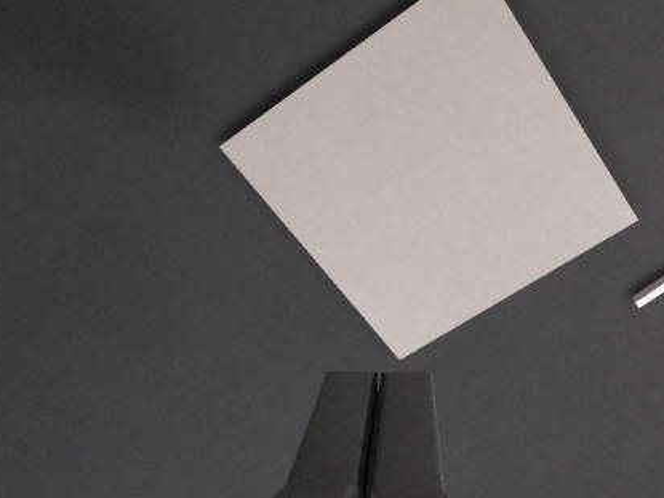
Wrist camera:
Operator: I need the actual distance from the point at column 64, row 300 to the tile at pixel column 434, row 165, not the on-screen one. Round it.
Robot: Approximately 6 inches.
Operator: How far does the camera sit from the tile at pixel column 434, row 165? Round it.
Robot: Approximately 8 inches.
Operator: Would you say the point at column 560, row 69 lies more than 4.3 inches from where the camera is?
Robot: Yes.
Operator: Please tell me the depth of the point at column 330, row 298 as seen from the camera. Round it.
Robot: Approximately 9 inches.
Operator: Roughly how far is the point at column 532, row 453 from the point at column 274, row 298 in the actual scene? Round it.
Robot: Approximately 5 inches.
Operator: the camera and the point at column 532, row 453 more than 20 inches apart?
Robot: No.
